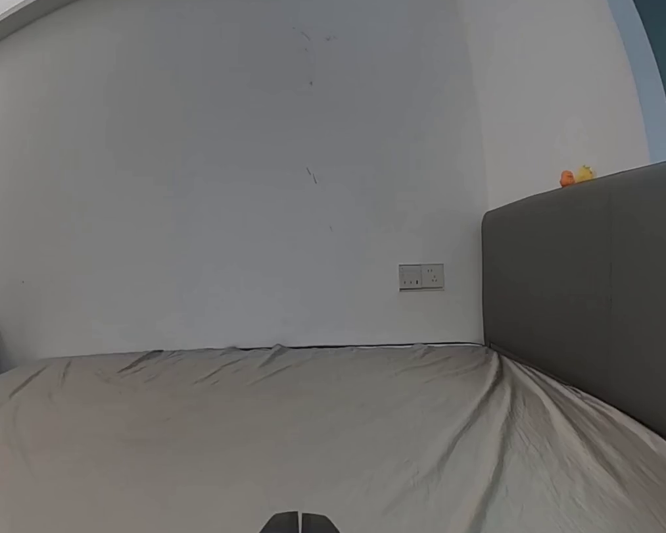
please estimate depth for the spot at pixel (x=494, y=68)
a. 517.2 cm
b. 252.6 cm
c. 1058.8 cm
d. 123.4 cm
d
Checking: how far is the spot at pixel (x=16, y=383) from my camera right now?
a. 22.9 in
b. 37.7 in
b
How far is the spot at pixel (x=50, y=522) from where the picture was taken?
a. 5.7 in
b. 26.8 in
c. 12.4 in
c
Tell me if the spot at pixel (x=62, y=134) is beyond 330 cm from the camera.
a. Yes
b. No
b
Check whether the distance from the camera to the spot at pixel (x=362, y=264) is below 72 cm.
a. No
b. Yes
a
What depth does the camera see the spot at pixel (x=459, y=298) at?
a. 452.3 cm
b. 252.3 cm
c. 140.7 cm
c
